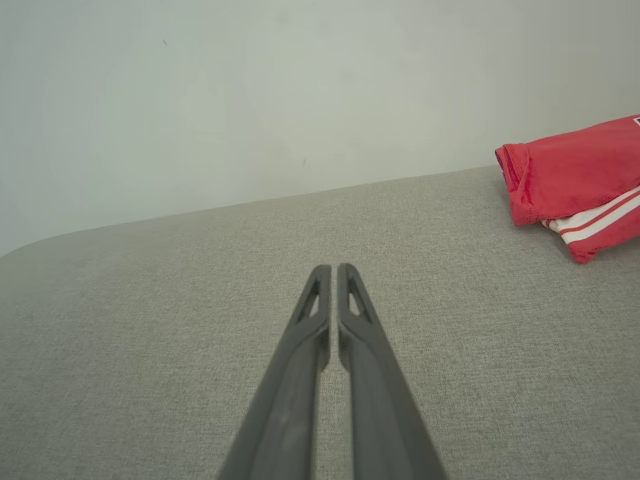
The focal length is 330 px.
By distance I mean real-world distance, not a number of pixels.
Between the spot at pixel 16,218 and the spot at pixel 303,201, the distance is 31.5 inches.
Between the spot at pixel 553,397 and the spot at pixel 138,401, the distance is 10.3 inches.
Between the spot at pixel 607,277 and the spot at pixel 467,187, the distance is 7.7 inches.
